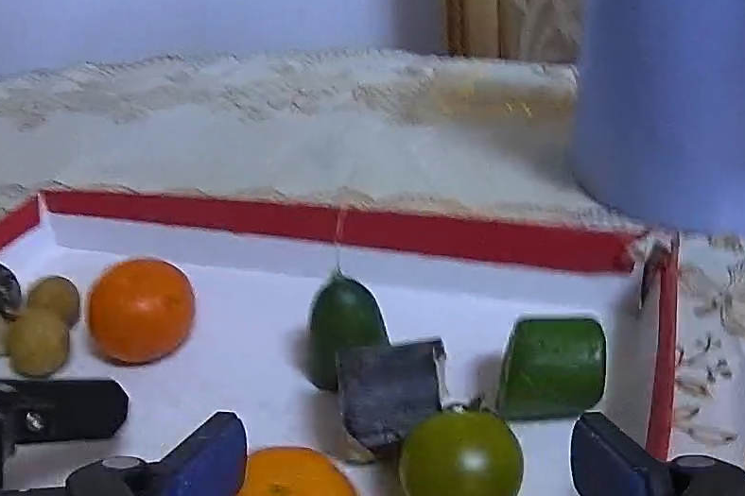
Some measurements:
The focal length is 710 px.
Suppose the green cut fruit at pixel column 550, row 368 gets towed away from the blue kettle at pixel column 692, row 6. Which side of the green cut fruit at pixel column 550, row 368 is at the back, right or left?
Right.
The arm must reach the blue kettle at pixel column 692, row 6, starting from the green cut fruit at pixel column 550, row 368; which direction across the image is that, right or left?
Right.
